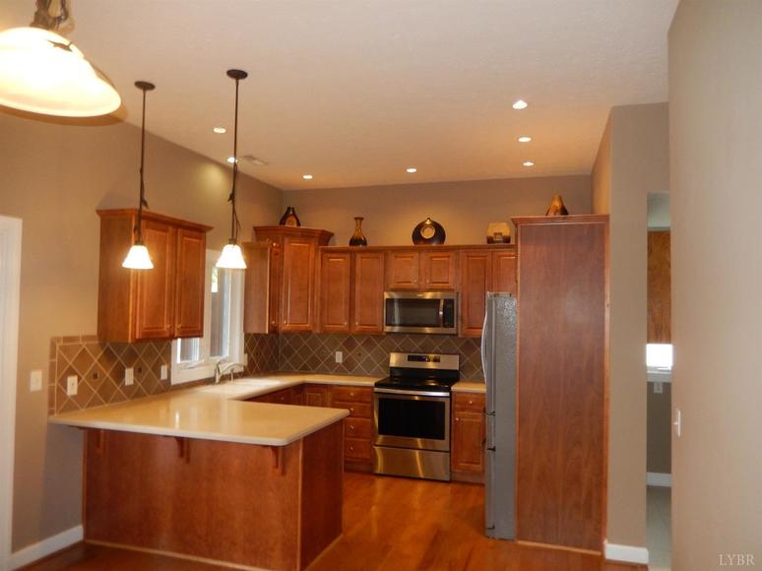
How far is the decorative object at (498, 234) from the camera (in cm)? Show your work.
Edge pixels: (486, 233), (510, 233)
Actual span ≈ 25.5 cm
Span in pixels = 510 − 486 = 24 px
Focal length ≈ 550 px
Distance = focal length × actual span / span in pixels = 550 × 25.5 / 24 = 584.4 cm
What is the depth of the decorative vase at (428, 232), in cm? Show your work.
Edge pixels: (411, 235), (446, 235)
Actual span ≈ 36.6 cm
Span in pixels = 446 − 411 = 35 px
Distance = focal length × actual span / span in pixels = 550 × 36.6 / 35 = 575.1 cm
